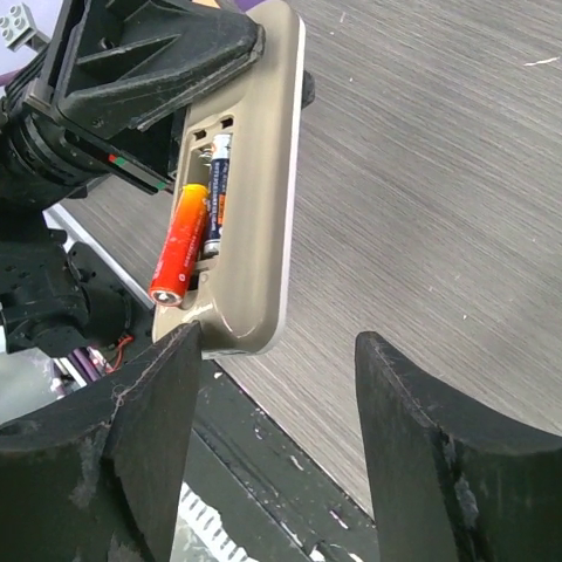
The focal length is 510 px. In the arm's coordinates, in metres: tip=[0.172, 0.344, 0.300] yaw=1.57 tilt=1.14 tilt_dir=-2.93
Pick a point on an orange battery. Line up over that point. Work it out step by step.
Orange battery: pixel (178, 258)
Where the gripper would land: (275, 340)
Offset right in the image ≈ -0.031 m
Offset up in the image ≈ 0.026 m
Image right, in the arm's axes = (cos(yaw), sin(yaw)) = (cos(1.57), sin(1.57)) = (0.001, 1.000)
Image up, in the arm's axes = (-sin(yaw), cos(yaw)) = (-1.000, 0.001)
Move = offset right * image right + offset up * image up = -0.031 * (0.001, 1.000) + 0.026 * (-1.000, 0.001) = (-0.026, -0.031) m
Goal = tip + move = (0.172, 0.344) + (-0.026, -0.031) = (0.146, 0.313) m
Length of the move = sqrt((-0.026)^2 + (-0.031)^2) = 0.040 m
Lined up to begin with (within 0.02 m)? 0.040 >= 0.02, so no
